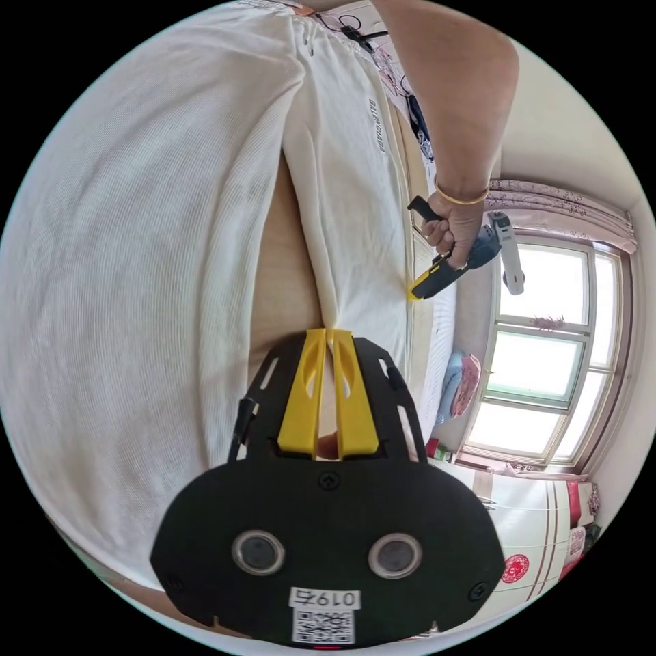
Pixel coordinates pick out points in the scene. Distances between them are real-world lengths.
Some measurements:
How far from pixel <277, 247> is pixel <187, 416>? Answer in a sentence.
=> The distance of pixel <187, 416> from pixel <277, 247> is about 16.7 cm.
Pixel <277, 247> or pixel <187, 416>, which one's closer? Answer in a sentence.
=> In this photo, of pixel <187, 416> and pixel <277, 247>, the one closer to the camera is pixel <187, 416>.
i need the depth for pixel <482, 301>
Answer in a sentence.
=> Pixel <482, 301> has a depth from the camera of 187.8 cm.
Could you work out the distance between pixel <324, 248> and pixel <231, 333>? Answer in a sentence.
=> Measured point to point, pixel <324, 248> and pixel <231, 333> are 13.7 cm apart.
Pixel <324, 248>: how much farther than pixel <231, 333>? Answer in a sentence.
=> Seen from the camera, pixel <324, 248> lies further off than pixel <231, 333> by about 6.8 cm.
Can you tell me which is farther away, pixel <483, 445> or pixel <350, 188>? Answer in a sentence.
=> Given pixel <483, 445> and pixel <350, 188>, the farther one from the lens is pixel <483, 445>.
